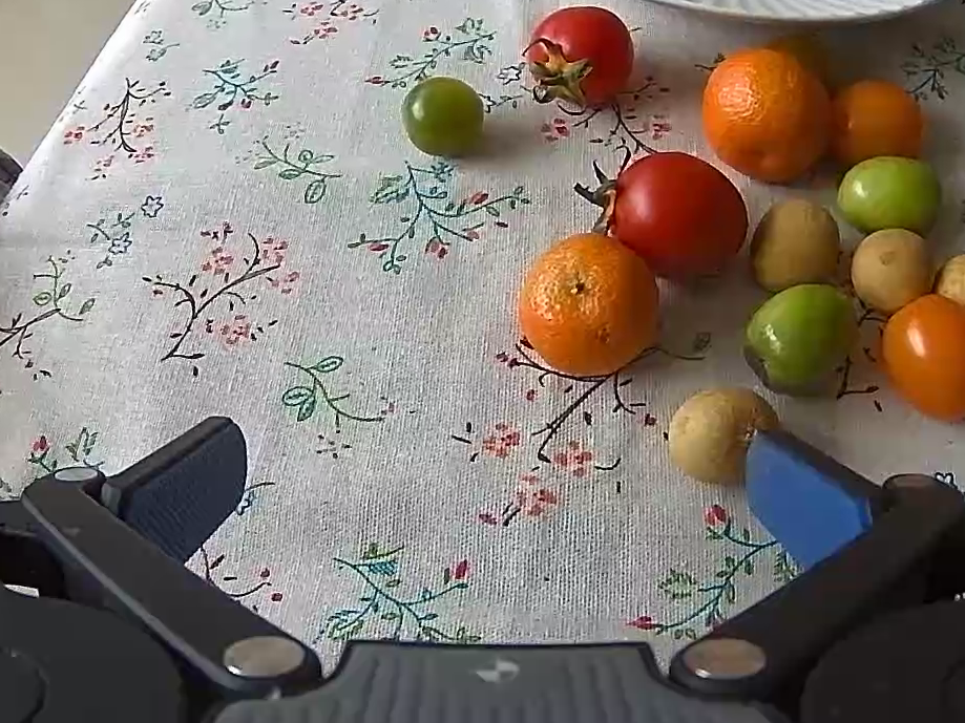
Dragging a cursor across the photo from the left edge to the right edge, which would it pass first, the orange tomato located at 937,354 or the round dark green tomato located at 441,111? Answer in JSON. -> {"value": "the round dark green tomato"}
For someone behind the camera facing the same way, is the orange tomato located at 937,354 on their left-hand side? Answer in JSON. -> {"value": "no"}
